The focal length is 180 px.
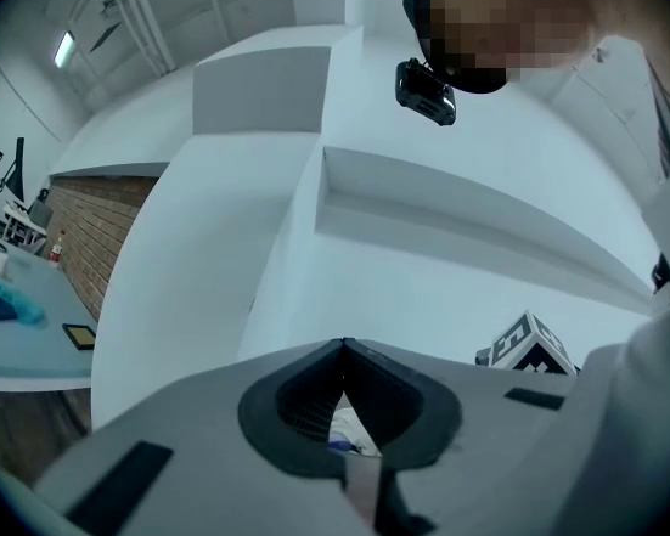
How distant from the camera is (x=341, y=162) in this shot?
15.79 inches

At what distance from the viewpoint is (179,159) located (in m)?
0.346

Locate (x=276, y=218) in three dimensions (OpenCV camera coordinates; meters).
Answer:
(-0.094, -0.080, 0.281)

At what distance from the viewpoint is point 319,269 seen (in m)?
0.455

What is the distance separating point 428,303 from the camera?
42.7 centimetres

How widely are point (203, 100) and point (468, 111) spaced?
0.669m

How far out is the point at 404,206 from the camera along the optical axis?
495 millimetres

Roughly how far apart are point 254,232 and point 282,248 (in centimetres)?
5.3

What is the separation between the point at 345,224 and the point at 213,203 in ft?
1.052

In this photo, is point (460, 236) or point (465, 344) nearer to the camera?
point (465, 344)

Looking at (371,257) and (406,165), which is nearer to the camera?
(406,165)

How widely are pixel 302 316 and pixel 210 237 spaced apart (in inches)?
10.19

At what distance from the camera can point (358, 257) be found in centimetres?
46.1

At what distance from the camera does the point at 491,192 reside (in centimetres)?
34.1

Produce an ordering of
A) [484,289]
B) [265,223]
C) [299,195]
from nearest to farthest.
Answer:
[265,223]
[299,195]
[484,289]

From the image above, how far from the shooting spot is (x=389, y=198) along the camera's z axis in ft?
1.602

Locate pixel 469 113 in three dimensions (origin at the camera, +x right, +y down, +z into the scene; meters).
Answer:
(0.307, -0.343, 0.273)

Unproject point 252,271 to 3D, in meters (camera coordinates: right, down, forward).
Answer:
(-0.122, 0.007, 0.259)

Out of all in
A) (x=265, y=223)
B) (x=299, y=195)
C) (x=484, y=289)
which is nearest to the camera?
(x=265, y=223)

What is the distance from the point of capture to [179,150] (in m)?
0.386

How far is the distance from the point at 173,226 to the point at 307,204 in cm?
27.9

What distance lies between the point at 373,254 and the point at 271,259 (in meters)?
0.274

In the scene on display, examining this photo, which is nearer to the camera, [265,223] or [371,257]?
[265,223]
